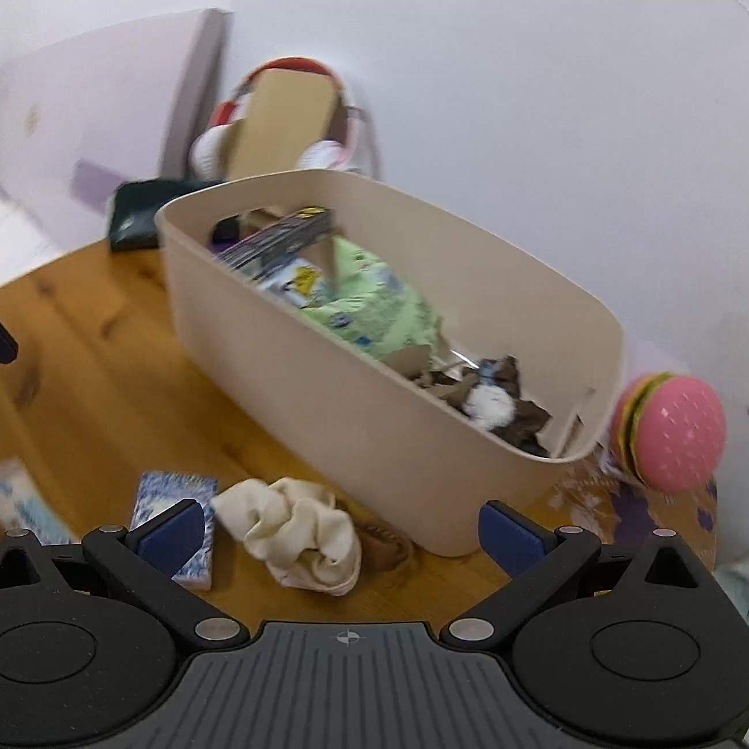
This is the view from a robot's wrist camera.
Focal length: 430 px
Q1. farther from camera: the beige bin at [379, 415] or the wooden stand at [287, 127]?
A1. The wooden stand

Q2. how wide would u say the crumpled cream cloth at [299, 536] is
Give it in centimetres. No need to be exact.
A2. 8 cm

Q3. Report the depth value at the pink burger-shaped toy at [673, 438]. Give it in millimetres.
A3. 243 mm

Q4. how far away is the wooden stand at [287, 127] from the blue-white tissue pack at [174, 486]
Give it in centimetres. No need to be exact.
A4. 42 cm

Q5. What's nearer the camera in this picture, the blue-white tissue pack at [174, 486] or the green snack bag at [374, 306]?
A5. The blue-white tissue pack

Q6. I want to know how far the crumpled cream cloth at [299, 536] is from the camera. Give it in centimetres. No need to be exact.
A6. 20 cm

